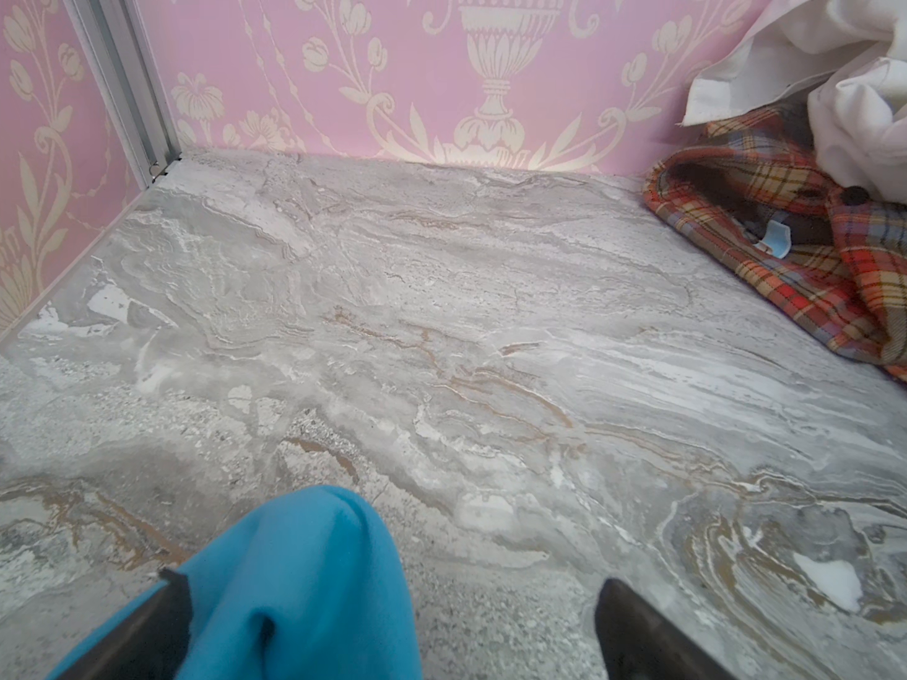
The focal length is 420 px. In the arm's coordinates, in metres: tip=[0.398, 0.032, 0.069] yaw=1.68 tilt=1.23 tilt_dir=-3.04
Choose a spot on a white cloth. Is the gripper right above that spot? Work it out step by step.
White cloth: pixel (865, 114)
Where the gripper would land: (383, 663)
Gap right in the image ≈ 0.265 m
Gap up in the image ≈ 0.223 m
Image right, in the arm's axes = (cos(yaw), sin(yaw)) = (cos(1.68), sin(1.68)) = (-0.109, 0.994)
Image up, in the arm's axes = (-sin(yaw), cos(yaw)) = (-0.994, -0.109)
Move = gap right × image right + gap up × image up = 0.265 × (-0.109, 0.994) + 0.223 × (-0.994, -0.109) = (-0.251, 0.239) m
New position = tip + move = (0.398, 0.032) + (-0.251, 0.239) = (0.147, 0.271) m
Distance to move = √((-0.251)² + 0.239²) = 0.347 m
Lined up (within 0.02 m)? 0.347 ≥ 0.02, so no
